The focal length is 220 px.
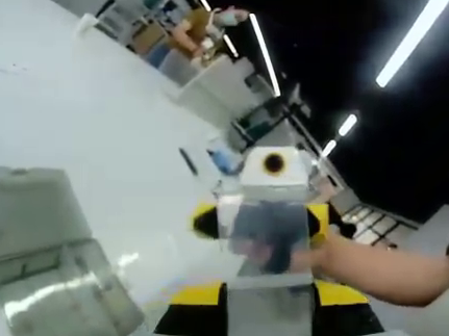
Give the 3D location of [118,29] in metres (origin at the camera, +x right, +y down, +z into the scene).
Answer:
(-1.400, -1.725, 2.132)

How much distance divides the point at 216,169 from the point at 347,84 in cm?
390.7

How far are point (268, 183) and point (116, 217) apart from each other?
27.1cm

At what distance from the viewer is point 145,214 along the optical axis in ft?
1.391

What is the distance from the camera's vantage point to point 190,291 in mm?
90

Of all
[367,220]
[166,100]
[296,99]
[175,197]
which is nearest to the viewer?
[175,197]

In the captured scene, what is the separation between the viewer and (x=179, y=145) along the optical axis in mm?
837

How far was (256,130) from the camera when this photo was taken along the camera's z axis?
7.510 ft

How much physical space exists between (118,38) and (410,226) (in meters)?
6.082

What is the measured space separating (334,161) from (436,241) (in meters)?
4.337

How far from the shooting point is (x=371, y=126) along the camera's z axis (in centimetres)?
376.7

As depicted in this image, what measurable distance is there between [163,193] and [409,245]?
153.32 inches

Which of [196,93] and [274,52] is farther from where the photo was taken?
[274,52]

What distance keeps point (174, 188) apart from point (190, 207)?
66 mm

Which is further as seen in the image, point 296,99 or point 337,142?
point 337,142

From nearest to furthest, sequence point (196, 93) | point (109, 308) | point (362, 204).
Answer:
point (109, 308)
point (196, 93)
point (362, 204)

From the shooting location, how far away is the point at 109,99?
1.878 ft

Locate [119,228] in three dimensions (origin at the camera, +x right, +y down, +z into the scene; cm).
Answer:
(-18.3, 9.6, 33.8)

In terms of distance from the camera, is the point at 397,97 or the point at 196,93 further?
the point at 397,97

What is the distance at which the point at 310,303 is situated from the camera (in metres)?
0.080

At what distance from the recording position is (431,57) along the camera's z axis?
152.3 centimetres

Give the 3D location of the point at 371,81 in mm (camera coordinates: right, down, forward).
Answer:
(2404, -1571, 2975)

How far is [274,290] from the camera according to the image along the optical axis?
0.089 meters
